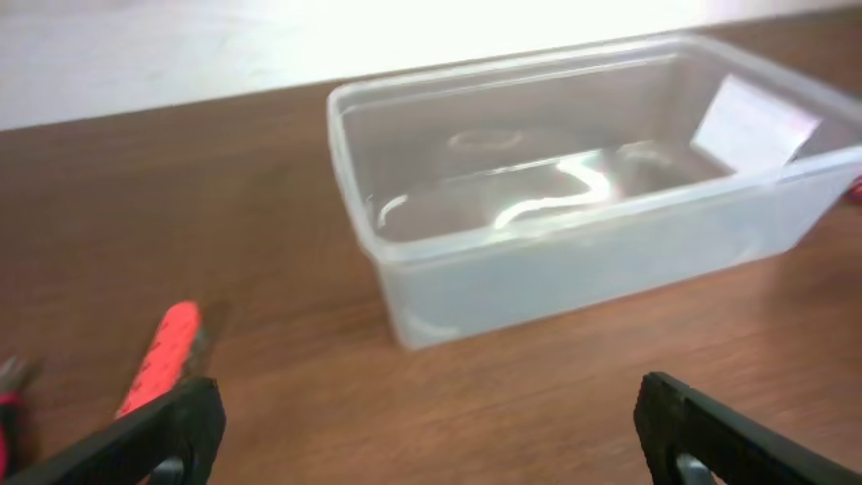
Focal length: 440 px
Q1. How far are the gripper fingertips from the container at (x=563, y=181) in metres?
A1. 0.333 m.

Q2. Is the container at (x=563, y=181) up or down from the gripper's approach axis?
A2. Down.

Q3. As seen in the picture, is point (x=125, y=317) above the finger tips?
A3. Yes.

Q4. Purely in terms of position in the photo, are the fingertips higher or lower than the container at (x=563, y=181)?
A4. Lower.

